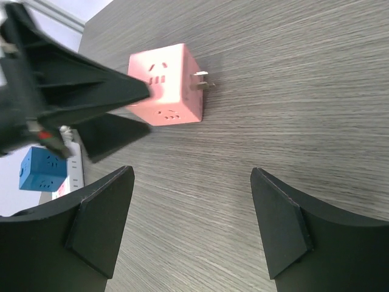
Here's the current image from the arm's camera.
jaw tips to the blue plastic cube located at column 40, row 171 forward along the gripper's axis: 13.8 centimeters.
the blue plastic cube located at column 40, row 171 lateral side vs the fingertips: Left.
